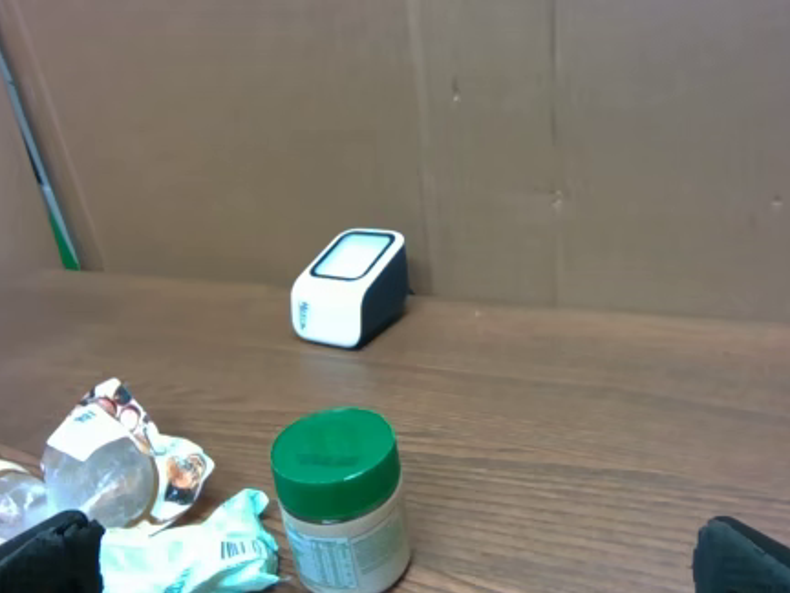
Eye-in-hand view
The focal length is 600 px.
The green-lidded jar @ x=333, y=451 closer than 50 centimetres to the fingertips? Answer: Yes.
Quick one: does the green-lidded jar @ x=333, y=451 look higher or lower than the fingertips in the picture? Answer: Higher.
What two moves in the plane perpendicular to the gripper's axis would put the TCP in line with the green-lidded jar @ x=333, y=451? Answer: 4.1 centimetres to the left, 11.3 centimetres down.
